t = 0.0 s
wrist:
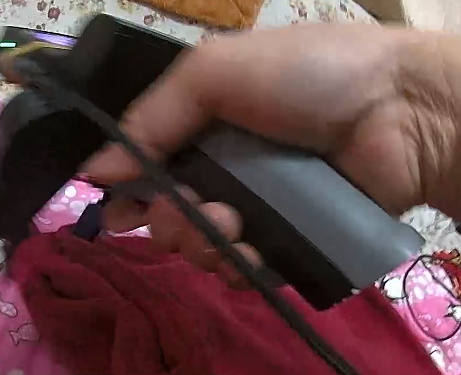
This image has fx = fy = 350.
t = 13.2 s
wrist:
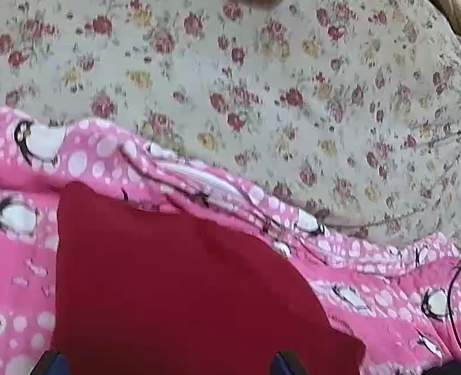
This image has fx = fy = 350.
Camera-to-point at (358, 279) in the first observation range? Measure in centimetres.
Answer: ~9.3 centimetres
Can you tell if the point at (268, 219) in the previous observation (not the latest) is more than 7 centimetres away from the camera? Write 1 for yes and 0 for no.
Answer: 1
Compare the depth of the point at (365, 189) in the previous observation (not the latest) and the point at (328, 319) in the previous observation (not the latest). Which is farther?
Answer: the point at (328, 319) in the previous observation (not the latest)
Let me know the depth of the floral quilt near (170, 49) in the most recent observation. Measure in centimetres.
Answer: ~39.9 centimetres
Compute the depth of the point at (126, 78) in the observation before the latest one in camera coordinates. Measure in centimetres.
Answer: ~11.1 centimetres
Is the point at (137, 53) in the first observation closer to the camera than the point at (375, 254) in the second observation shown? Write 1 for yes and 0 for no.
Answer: 1
